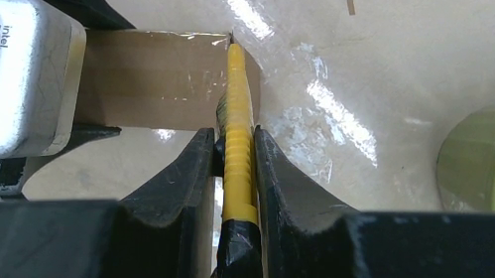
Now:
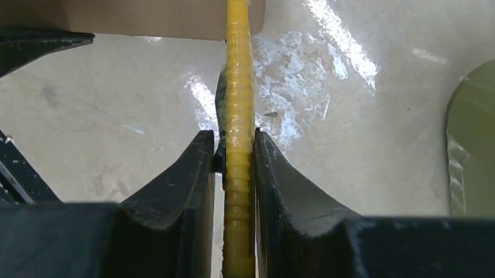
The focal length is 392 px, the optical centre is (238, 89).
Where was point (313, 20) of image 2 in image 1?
[310, 96]
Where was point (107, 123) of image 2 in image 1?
hidden
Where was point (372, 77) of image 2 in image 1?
[367, 142]
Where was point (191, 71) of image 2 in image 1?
hidden
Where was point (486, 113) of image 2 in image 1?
[462, 158]
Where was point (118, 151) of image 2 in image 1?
hidden
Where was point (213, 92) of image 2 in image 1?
hidden
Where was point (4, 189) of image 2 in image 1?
hidden
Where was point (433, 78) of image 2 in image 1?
[420, 138]
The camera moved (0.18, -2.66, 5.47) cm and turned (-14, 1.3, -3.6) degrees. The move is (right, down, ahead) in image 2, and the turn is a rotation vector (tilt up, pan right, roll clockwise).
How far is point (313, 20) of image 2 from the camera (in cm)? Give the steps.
In image 1: (310, 96)
Lens distortion: small
Corrected for the turn = (310, 96) rotated by (14, -1.3, 3.6) degrees = (305, 3)
Parallax in y = 3 - 20 = -17 px
Pixels from centre = 3 - 89 = -86 px
Depth = (focal length × move down - pixels from centre × move ahead) / parallax = (392 × (-2.66) - (-86) × 5.47) / (-17) = (-1042.72 - (-470.42)) / (-17) = -572.3 / (-17) = 33.7 cm
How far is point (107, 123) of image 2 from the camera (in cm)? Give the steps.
In image 1: hidden, so can't triangulate
Depth ≈ 38.7 cm
